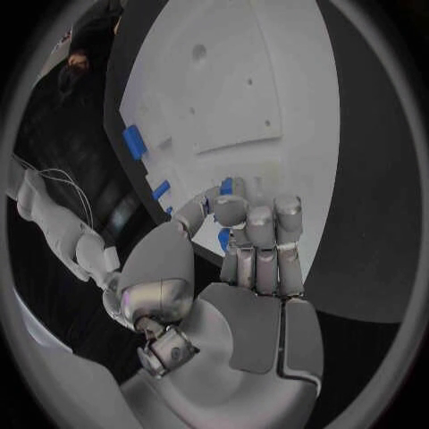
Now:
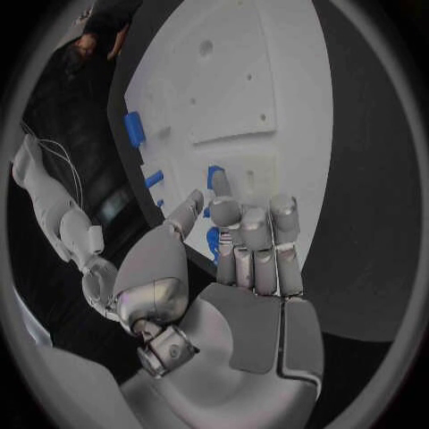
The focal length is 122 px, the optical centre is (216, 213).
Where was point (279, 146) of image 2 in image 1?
[285, 150]
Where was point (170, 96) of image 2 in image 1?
[167, 106]
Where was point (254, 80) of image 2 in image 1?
[255, 85]
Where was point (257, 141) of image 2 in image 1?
[263, 147]
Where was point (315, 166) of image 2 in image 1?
[322, 168]
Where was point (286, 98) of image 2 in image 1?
[290, 101]
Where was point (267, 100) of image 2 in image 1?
[271, 106]
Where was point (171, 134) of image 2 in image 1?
[173, 144]
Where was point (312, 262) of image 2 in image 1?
[322, 255]
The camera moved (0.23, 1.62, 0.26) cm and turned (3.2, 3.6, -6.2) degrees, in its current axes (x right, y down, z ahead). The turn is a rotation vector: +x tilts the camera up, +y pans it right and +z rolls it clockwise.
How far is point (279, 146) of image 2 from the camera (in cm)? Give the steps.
Match in image 1: (285, 150)
Lens distortion: too large to triangulate
Depth ≈ 9.5 cm
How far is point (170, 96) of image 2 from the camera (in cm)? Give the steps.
Match in image 1: (167, 106)
Lens distortion: too large to triangulate
Depth ≈ 13.4 cm
